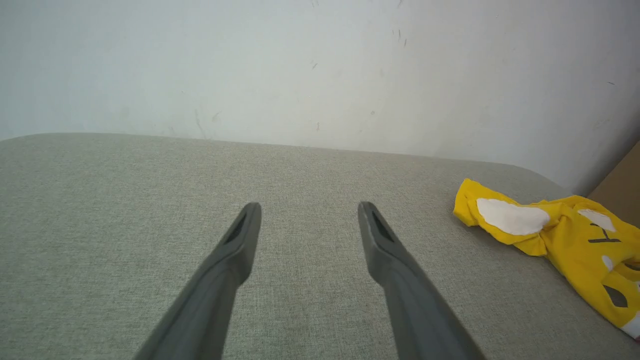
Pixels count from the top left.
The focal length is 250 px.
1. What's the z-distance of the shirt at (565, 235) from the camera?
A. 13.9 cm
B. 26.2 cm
B
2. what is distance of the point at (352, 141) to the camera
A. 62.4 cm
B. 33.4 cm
A
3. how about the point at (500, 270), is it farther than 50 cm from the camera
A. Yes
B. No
B
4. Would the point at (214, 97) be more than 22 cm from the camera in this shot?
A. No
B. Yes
B
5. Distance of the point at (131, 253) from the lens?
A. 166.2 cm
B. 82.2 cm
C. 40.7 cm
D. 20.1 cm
D
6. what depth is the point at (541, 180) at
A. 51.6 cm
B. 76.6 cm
A
